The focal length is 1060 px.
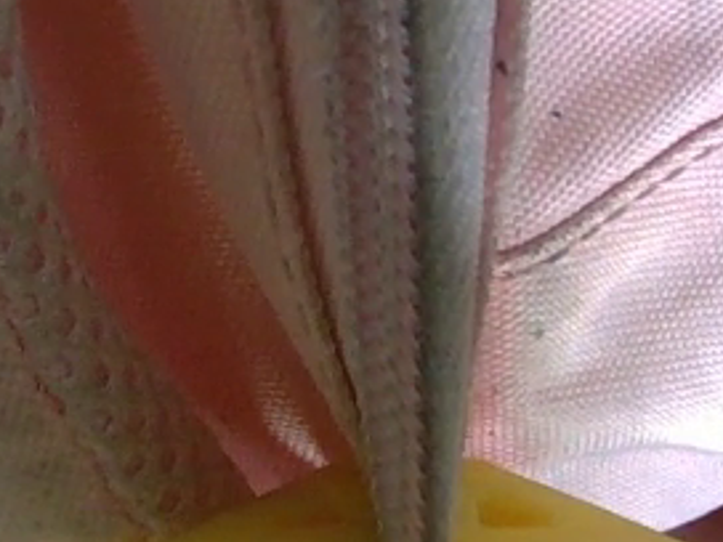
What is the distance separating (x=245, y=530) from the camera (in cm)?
8.0

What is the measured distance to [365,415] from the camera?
0.079 m

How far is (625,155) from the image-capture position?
0.104 meters

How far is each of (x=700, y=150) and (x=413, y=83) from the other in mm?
47

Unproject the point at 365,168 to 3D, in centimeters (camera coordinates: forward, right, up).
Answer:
(7.4, 0.0, 0.7)

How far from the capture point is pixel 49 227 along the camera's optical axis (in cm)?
8.1

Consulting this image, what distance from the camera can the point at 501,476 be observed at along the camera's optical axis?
0.090 m

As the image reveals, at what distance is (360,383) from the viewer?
0.078 meters

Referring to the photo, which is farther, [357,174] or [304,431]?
[304,431]

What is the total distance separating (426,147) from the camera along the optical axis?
7.3cm

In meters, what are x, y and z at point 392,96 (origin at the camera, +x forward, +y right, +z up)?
(0.072, 0.002, 0.012)

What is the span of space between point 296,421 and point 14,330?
2.7 cm

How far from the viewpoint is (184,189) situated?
90mm

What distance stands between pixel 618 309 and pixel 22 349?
0.061 m

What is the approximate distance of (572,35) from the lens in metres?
0.099

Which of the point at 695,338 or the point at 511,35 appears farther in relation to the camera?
the point at 695,338

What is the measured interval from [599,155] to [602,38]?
0.46 inches

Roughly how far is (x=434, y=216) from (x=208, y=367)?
3.1 cm

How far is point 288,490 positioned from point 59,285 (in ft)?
0.080

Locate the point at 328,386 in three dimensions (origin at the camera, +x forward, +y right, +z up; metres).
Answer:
(0.083, -0.003, -0.009)
